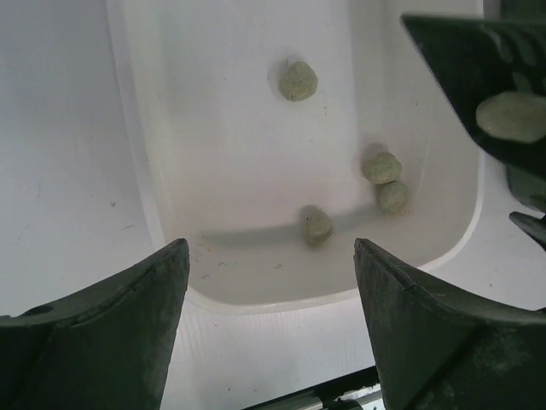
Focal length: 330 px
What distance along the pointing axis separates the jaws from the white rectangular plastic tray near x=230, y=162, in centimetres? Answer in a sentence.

Projected onto the approach axis, the distance from the fingertips to the white rectangular plastic tray near x=230, y=162 comes to 13.6 centimetres.

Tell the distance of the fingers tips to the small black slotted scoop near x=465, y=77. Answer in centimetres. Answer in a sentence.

Measured from the fingertips, the small black slotted scoop near x=465, y=77 is 12.5 centimetres away.

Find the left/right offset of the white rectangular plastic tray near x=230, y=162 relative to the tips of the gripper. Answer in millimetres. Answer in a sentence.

Seen from the wrist camera, the white rectangular plastic tray near x=230, y=162 is offset from the fingertips by 36 millimetres to the left.

